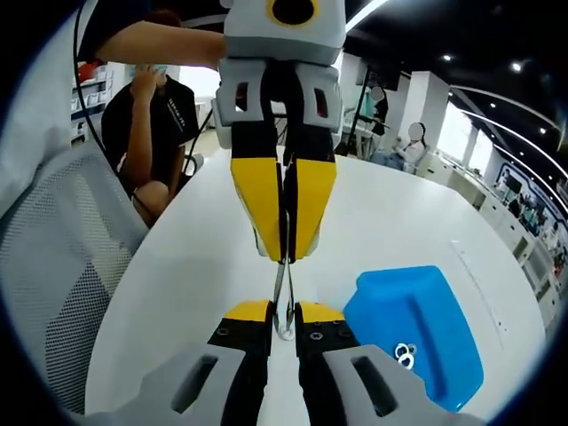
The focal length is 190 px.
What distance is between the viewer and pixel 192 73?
2961 mm

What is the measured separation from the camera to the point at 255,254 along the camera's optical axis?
0.221 m

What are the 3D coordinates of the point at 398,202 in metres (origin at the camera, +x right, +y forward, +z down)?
(0.281, 0.410, -0.037)

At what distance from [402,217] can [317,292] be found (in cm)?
28.4

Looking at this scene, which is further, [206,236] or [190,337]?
[206,236]

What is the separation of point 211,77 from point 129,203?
4.480m

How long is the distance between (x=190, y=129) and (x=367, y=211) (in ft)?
2.649

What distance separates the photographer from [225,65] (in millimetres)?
90

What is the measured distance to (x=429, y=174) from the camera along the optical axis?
106.25 inches

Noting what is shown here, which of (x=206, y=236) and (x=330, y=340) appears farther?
(x=206, y=236)

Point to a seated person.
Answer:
(155,115)

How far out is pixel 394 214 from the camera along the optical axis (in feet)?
1.172

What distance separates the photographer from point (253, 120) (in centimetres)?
8.5

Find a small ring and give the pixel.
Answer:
(284, 330)

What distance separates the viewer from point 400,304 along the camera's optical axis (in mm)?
178

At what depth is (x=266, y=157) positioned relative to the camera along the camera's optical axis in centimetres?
8.2

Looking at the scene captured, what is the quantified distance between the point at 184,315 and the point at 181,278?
45mm

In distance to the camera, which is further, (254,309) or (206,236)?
(206,236)

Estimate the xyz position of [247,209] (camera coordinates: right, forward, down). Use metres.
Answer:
(-0.017, 0.080, -0.004)
